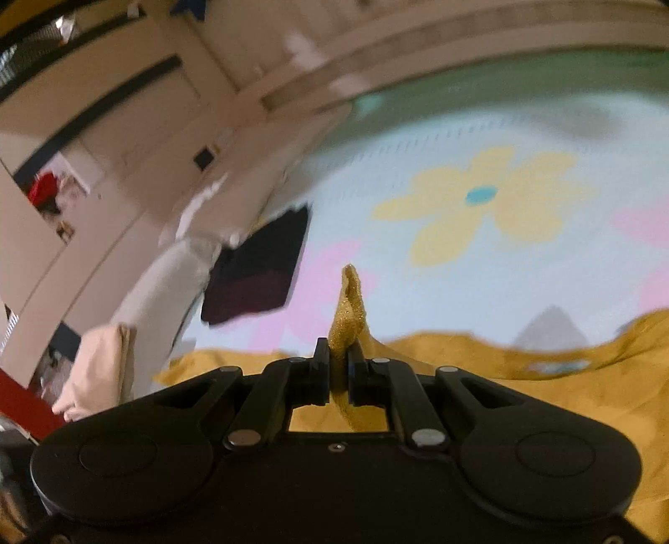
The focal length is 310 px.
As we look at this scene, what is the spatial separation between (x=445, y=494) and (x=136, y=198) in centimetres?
100.2

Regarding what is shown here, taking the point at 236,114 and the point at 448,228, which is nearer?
the point at 448,228

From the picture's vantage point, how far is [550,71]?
52.2cm

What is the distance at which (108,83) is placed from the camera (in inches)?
25.33

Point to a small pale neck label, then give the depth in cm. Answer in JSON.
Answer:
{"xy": [560, 366], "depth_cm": 21.4}

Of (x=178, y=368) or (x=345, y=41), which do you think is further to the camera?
(x=345, y=41)

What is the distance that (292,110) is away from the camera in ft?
3.33

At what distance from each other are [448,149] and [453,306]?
0.35 meters

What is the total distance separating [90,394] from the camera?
40.1 cm

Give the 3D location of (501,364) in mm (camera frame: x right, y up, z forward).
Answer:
(149, -79, 248)

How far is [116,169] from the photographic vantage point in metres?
0.72

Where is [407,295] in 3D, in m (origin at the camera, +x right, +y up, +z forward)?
(0.083, -0.021, 0.366)

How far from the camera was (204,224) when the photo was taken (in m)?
0.72

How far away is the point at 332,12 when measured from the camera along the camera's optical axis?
722mm

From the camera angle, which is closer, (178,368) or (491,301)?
(491,301)

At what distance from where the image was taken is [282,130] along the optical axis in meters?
0.94

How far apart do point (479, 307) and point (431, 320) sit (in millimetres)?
55

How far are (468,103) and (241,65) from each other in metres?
0.86
